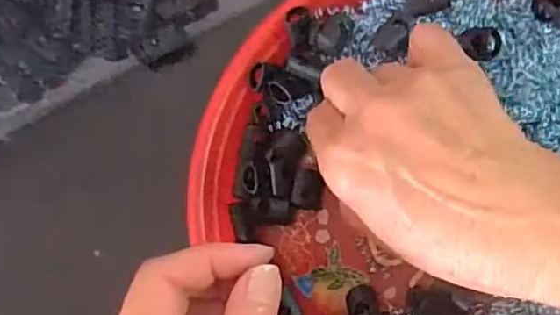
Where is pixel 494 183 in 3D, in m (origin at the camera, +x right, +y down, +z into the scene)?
(0.075, 0.009, 0.203)

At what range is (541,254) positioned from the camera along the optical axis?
0.194 m

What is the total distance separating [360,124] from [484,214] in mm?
56

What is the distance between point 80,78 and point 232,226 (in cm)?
12.9

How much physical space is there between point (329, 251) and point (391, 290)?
0.037 meters

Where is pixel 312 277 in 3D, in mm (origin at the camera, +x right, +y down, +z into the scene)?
(17, 60, 302)

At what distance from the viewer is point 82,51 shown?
36.0cm

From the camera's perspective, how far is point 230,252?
246mm

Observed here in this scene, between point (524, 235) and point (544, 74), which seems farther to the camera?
point (544, 74)

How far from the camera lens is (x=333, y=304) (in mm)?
297

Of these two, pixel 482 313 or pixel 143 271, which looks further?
pixel 482 313

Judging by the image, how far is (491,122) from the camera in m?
0.214

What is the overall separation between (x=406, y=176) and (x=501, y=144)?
0.121 feet

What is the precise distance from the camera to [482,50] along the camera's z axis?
265 mm

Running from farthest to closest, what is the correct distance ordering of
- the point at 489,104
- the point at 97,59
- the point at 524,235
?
the point at 97,59 > the point at 489,104 > the point at 524,235

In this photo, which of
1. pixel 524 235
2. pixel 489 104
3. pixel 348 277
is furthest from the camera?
pixel 348 277

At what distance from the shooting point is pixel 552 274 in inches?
7.62

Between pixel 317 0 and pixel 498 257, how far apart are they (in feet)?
0.534

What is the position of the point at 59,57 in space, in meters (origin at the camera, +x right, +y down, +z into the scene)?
(-0.117, -0.054, 0.366)

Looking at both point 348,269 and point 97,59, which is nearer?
point 348,269

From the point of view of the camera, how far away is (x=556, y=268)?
7.57 inches

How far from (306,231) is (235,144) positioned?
0.184 ft

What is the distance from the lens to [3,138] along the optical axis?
0.380 m
